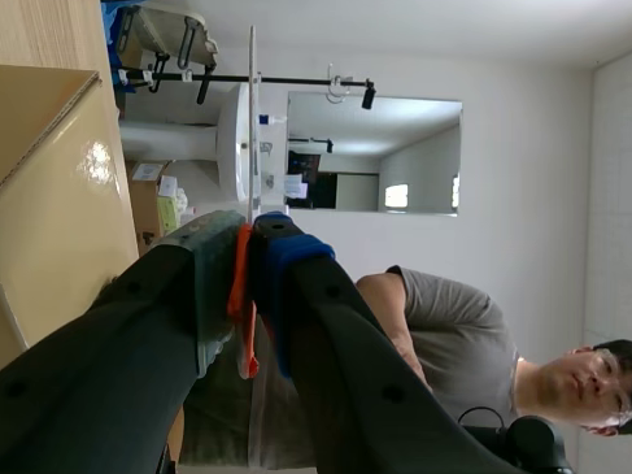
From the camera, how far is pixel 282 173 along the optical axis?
2449mm

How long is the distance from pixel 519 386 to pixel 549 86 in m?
1.877

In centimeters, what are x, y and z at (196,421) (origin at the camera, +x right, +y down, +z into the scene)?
(-24.5, 37.7, 104.4)

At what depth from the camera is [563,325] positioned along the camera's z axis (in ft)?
8.394

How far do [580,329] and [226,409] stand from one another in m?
2.139

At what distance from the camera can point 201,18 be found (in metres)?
1.897

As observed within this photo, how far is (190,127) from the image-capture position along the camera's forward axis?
2336mm

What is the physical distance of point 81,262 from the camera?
19.3cm

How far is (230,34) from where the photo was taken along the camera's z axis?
88.84 inches

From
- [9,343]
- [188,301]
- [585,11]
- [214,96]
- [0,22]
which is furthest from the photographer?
[214,96]

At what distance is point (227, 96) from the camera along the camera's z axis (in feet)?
7.131

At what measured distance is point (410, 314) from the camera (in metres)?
1.038

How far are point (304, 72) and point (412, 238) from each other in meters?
0.974

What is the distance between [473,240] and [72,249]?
2503 millimetres

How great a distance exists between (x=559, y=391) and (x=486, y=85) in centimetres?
181.5

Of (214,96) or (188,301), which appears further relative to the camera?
(214,96)

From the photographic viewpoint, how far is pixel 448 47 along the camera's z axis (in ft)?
7.587

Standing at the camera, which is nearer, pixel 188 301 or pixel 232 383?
pixel 188 301

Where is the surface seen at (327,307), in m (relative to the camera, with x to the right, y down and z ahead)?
(0.002, 0.012, 0.087)

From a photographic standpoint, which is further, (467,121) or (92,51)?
(467,121)

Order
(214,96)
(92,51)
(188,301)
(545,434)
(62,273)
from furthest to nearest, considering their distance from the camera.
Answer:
(214,96) > (545,434) > (92,51) > (62,273) > (188,301)

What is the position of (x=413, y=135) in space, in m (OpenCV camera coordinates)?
(0.543, -0.568, 2.845)

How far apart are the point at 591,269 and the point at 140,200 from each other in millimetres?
2122
